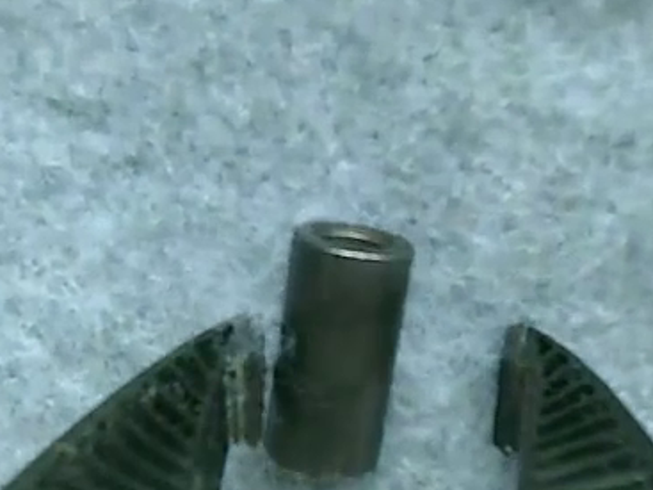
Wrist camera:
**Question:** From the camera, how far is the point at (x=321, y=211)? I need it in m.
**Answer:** 0.125 meters

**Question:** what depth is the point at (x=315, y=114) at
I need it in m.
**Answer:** 0.122 meters

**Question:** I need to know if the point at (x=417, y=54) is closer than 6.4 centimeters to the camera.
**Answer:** no

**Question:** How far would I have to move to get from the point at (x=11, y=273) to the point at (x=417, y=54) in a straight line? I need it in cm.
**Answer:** 7.8 centimeters

